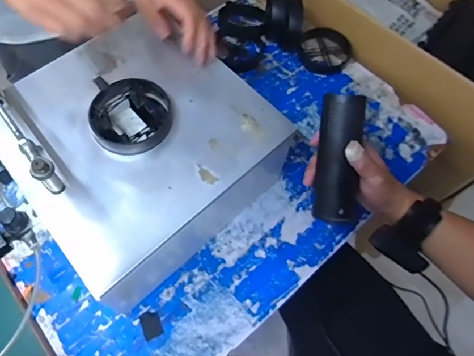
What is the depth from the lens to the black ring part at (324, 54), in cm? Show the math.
Edge pixels: (298, 51), (352, 51)
Real span across the line of sight ≈ 10.4 cm
Span in the image = 352 - 298 = 54 px
Focal length ≈ 390 px
Depth = focal length * real span / span in the image = 390 * 10.4 / 54 = 75.1 cm
